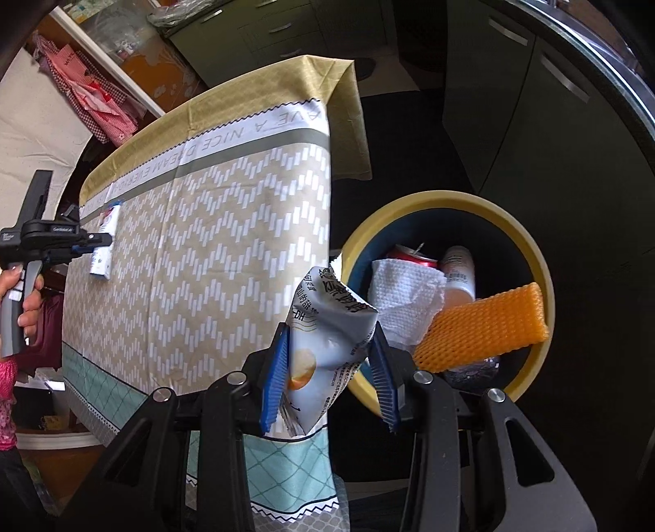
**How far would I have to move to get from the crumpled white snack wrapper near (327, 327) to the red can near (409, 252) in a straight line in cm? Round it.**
19

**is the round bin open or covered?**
The bin is open, with no lid over it.

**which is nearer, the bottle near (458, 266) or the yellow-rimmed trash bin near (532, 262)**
yellow-rimmed trash bin

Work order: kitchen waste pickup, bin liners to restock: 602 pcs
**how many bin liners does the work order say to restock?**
602 pcs

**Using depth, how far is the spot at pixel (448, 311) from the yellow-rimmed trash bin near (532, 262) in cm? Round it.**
11

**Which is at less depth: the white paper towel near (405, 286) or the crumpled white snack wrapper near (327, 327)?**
crumpled white snack wrapper

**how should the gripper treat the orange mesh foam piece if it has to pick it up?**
Grip it lightly around the middle, since the soft foam squashes easily.

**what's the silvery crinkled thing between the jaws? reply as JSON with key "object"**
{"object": "snack wrapper"}

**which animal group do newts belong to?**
amphibians

